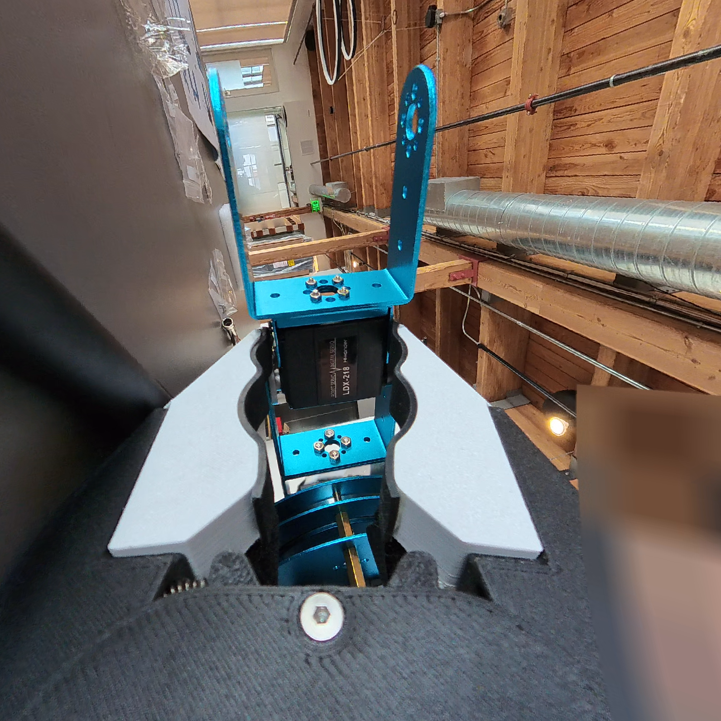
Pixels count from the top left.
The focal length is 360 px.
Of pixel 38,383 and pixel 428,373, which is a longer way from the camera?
pixel 428,373
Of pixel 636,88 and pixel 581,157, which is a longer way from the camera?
pixel 581,157
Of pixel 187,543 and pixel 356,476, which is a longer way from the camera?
pixel 356,476
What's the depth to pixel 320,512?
about 16.4 cm
